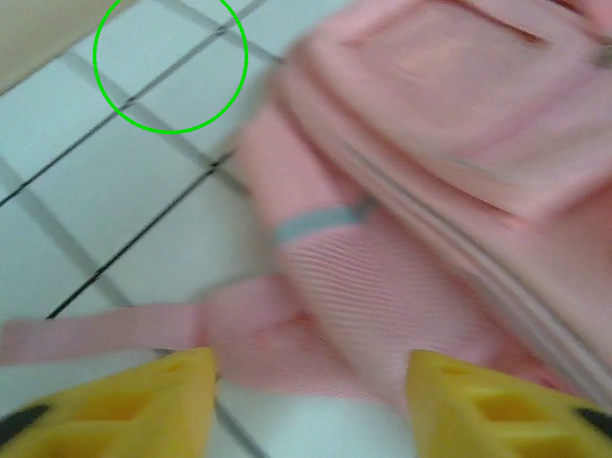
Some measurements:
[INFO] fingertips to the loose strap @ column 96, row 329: 0.17 m.
